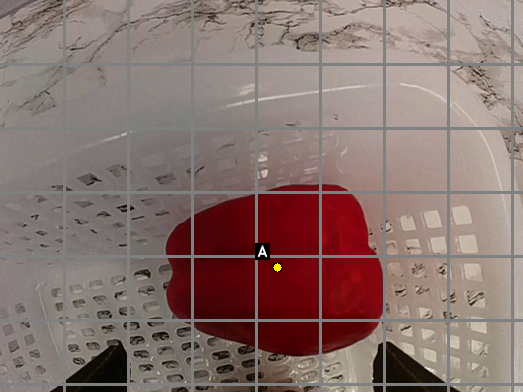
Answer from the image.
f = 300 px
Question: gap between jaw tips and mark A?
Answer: 3.6 centimeters

